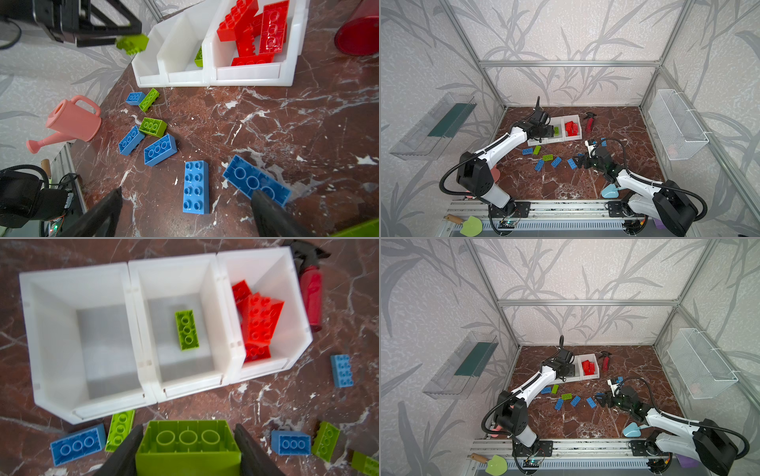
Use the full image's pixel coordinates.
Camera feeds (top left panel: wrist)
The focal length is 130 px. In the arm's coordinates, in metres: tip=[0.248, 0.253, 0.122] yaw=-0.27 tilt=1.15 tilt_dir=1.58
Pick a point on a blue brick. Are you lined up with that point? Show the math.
Blue brick: pixel (196, 187)
Going straight down, the gripper lands at: (228, 205)
Error right in the image ≈ -0.035 m
Error up in the image ≈ 0.021 m
Image right, in the arm's axes = (cos(yaw), sin(yaw)) = (cos(-0.27), sin(-0.27)) = (0.964, -0.267)
Image up, in the arm's axes = (-sin(yaw), cos(yaw)) = (0.267, 0.964)
Move = error right × image right + error up × image up = -0.035 × (0.964, -0.267) + 0.021 × (0.267, 0.964) = (-0.028, 0.030) m
New position = tip + move = (0.248, 0.253) + (-0.028, 0.030) = (0.220, 0.283) m
Length of the move = √((-0.028)² + 0.030²) = 0.041 m
Lined up (within 0.02 m)? 0.041 ≥ 0.02, so no
